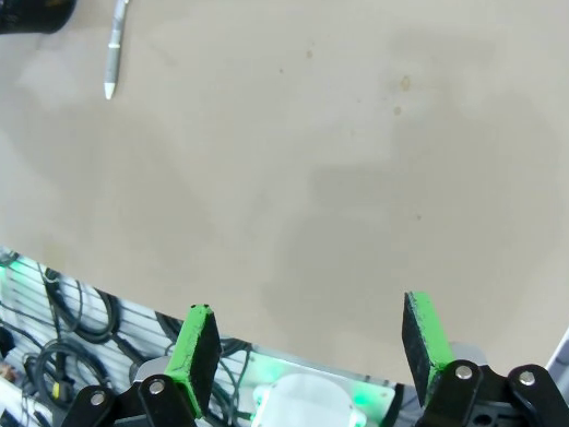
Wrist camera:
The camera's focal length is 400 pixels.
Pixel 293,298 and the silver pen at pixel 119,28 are 310 mm apart.
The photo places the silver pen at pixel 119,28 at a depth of 324 mm.
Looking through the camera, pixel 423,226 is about 321 mm away.
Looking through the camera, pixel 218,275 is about 391 mm away.
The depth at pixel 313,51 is 296 mm.
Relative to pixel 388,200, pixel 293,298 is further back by 57 mm.
